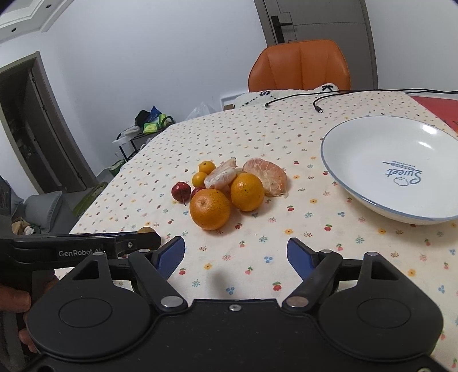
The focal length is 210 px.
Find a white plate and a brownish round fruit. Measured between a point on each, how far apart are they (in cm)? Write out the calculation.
White plate: at (398, 164), depth ≈ 20.9 cm
Brownish round fruit: at (209, 207), depth ≈ 20.5 cm
Offset across the image ≈ 23.4 cm
Depth offset = 20.9 − 20.5 = 0.4 cm
Straight-line distance = √(offset across the image² + depth offset²) = √(23.4² + 0.4²) = 23.4 cm
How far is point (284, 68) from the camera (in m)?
0.855
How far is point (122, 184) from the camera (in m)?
0.384
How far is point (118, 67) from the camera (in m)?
1.643
